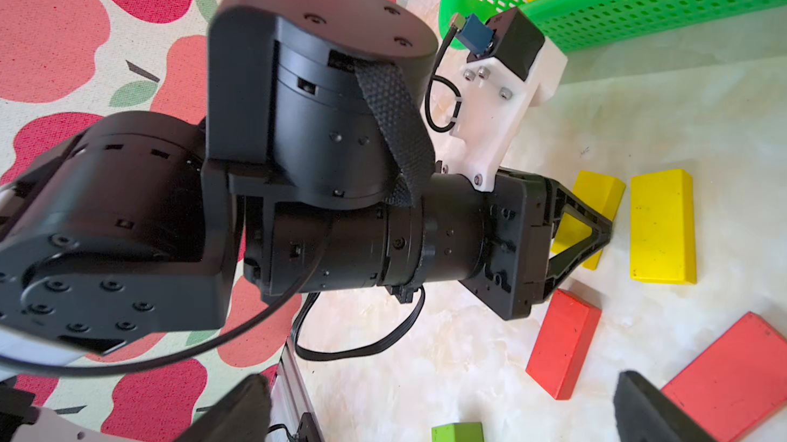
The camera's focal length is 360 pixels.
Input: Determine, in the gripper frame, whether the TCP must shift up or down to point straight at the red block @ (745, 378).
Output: Down
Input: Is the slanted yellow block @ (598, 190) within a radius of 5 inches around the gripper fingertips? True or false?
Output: False
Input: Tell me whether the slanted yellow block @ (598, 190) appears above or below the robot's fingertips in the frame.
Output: Above
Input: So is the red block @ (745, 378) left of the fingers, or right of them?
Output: Right
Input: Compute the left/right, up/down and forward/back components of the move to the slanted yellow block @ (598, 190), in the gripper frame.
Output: 4.3 inches right / 0.9 inches down / 6.3 inches forward
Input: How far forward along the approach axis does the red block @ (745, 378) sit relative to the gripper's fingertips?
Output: 1.9 inches
